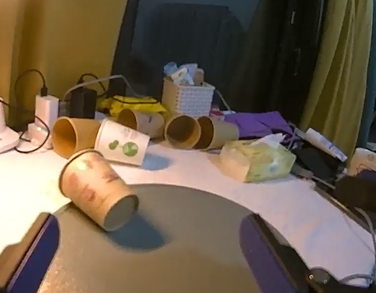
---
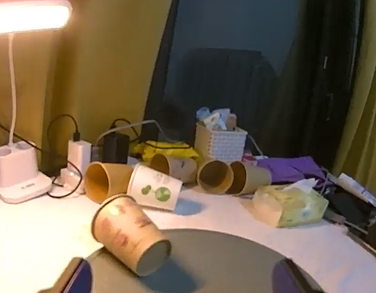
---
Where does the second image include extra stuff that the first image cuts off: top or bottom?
top
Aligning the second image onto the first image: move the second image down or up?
up
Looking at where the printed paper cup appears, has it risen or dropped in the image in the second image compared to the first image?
dropped
